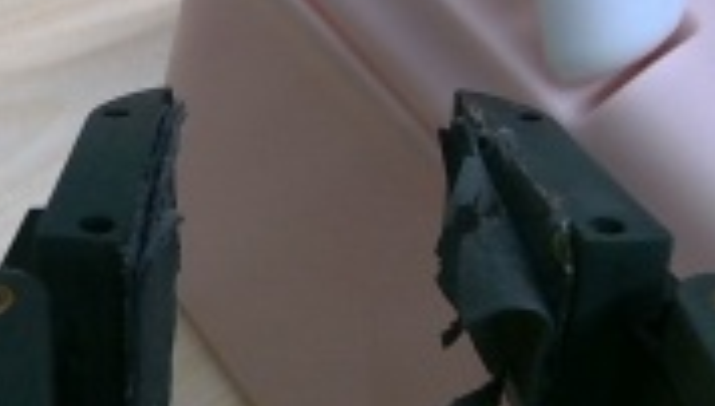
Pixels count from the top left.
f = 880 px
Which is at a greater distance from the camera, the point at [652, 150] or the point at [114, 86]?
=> the point at [114, 86]
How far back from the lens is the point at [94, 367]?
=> about 7.4 cm
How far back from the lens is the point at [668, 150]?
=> about 10.8 cm
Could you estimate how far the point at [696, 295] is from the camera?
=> about 7.6 cm
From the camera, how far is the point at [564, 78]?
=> about 9.5 cm
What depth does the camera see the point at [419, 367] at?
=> about 16.1 cm
